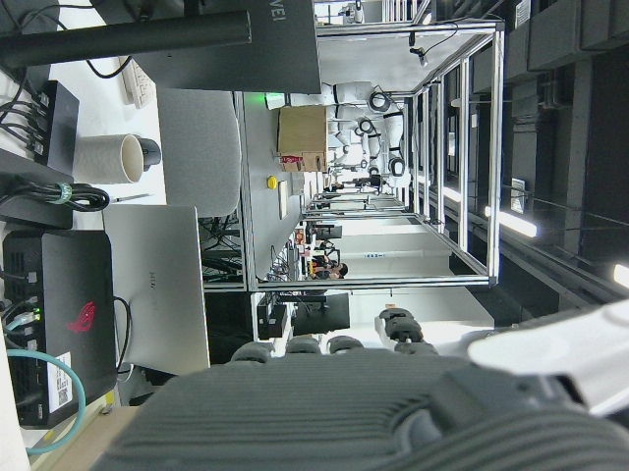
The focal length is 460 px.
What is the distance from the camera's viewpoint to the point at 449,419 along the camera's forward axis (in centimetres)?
8.1

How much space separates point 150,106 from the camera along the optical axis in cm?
100.6

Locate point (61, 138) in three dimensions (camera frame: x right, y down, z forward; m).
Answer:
(-0.409, -0.161, 0.731)

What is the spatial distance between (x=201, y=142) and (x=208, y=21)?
0.643 meters

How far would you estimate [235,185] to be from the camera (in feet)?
4.008

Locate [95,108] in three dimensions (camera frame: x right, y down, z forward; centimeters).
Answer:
(-40.6, -24.1, 83.9)

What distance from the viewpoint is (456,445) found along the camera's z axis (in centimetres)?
7.0

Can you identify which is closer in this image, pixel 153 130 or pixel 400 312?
pixel 400 312

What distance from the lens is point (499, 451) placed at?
6.7 centimetres

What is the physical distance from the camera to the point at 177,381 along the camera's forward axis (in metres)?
0.109

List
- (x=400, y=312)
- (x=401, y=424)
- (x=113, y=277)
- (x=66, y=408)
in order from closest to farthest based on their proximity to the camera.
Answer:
(x=401, y=424), (x=400, y=312), (x=66, y=408), (x=113, y=277)

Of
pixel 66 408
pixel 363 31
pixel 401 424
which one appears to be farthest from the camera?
pixel 363 31

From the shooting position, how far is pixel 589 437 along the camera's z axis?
0.071m

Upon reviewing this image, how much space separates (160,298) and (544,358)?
0.803 m

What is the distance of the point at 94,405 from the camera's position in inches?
30.60

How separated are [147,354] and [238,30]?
0.644 meters

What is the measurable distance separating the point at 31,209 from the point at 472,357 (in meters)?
0.690

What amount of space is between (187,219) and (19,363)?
0.345 metres

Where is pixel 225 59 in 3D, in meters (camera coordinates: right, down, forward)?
(-0.148, -0.295, 0.747)

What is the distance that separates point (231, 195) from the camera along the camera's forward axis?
1.228m

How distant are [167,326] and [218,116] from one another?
22.17 inches

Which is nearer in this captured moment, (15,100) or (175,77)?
(15,100)

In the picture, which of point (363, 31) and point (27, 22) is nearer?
point (27, 22)
